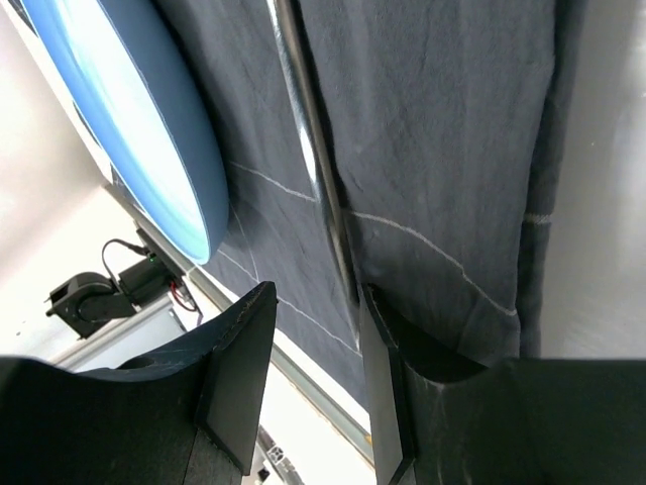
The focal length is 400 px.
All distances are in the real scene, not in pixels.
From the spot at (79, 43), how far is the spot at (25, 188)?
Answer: Around 22.7 inches.
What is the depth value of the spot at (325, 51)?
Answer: Around 3.6 inches.
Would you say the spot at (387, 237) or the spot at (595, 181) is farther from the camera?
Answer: The spot at (387, 237).
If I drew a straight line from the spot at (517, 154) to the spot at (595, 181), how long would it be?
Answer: Around 0.5 inches.
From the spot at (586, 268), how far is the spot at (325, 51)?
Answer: Around 2.8 inches.
